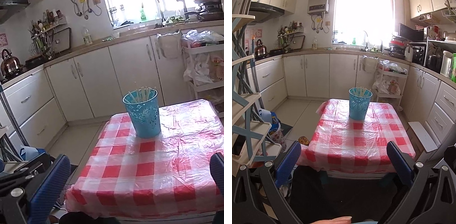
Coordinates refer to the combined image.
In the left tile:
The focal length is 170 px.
which is deeper the surface at (158, 145) or the surface at (17, 7)
=> the surface at (17, 7)
Who is nearer to the camera, the surface at (156, 27) or the surface at (121, 32)?
=> the surface at (156, 27)
Can you measure the surface at (156, 27) to the surface at (114, 41)?
=> 0.50 m
What's the depth of the surface at (92, 10) in this frame?
=> 1.80 m
depth from camera for the surface at (114, 41)
=> 1.41 m
The surface at (176, 184) is how far from the camera?
=> 0.41 m
